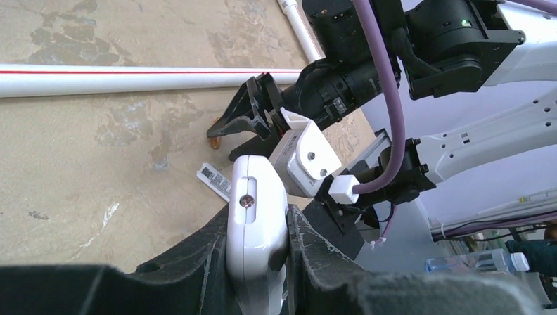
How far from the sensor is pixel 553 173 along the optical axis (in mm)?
632

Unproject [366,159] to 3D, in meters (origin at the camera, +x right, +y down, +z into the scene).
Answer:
(0.192, 0.004, 0.659)

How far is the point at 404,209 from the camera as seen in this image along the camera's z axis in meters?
0.705

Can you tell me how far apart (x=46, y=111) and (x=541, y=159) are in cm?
84.5

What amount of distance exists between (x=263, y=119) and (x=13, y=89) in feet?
0.638

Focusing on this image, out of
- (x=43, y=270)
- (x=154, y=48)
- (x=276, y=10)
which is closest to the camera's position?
(x=43, y=270)

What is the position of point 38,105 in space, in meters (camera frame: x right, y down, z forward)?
(-0.202, -0.044, 0.253)

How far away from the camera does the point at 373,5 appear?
22.4 cm

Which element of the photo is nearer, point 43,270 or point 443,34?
point 43,270

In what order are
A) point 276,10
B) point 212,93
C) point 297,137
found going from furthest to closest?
point 276,10
point 212,93
point 297,137

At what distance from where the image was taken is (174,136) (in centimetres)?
33.7

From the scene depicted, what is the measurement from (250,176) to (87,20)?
0.316 metres

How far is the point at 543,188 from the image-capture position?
0.652 m

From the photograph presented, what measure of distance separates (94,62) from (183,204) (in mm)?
169

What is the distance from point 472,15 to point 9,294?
0.315 metres

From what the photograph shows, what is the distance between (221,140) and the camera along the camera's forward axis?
38.4 centimetres

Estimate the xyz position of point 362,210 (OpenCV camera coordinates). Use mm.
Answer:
(152, 96, 543)

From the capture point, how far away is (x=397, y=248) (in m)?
0.612

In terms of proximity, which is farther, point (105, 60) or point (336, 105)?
point (105, 60)

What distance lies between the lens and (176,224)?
30.0 centimetres

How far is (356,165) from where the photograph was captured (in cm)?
61.0

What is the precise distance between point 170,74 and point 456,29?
0.909 feet

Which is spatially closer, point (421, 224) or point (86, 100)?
point (86, 100)
